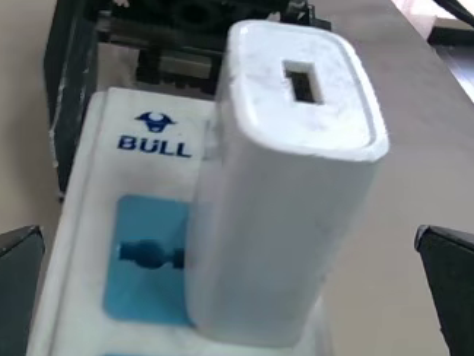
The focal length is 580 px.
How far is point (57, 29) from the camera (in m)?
0.171
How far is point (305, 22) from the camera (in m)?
0.188
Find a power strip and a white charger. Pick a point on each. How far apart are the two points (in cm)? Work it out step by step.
Power strip: at (145, 291), depth ≈ 11.3 cm
White charger: at (285, 194), depth ≈ 8.7 cm
Gap in the image plane ≈ 2.9 cm
Depth gap = 11.3 − 8.7 = 2.6 cm
Straight-line distance = √(gap in the image plane² + depth gap²) = √(2.9² + 2.6²) = 3.9 cm
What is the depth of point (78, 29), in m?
0.171
